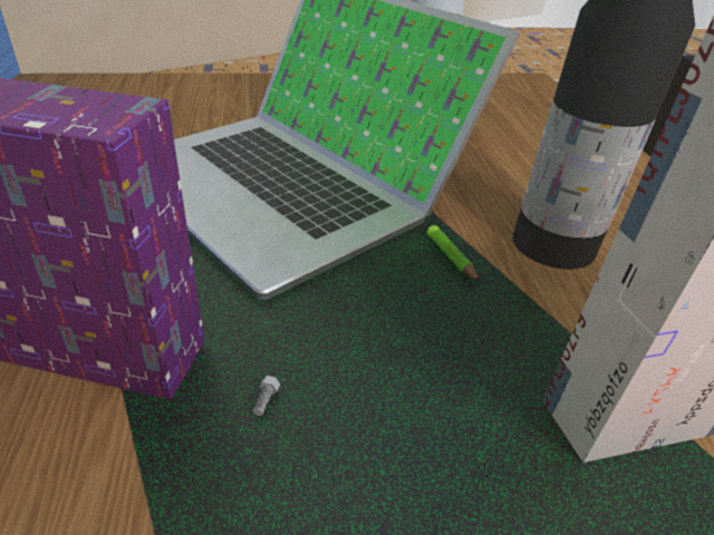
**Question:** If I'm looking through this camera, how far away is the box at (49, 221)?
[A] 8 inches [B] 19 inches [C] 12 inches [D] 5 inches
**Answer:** [C] 12 inches

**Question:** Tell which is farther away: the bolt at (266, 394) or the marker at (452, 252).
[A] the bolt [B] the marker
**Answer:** [B] the marker

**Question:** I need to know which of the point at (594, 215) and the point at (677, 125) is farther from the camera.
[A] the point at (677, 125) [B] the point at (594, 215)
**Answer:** [B] the point at (594, 215)

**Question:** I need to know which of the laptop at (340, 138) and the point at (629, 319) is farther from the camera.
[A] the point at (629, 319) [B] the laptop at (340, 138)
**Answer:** [B] the laptop at (340, 138)

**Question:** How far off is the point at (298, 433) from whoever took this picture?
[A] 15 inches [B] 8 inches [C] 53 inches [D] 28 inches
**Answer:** [A] 15 inches

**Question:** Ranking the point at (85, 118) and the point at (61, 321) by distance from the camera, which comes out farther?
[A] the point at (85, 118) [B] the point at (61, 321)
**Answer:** [B] the point at (61, 321)

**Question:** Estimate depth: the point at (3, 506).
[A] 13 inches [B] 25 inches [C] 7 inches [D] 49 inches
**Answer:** [A] 13 inches

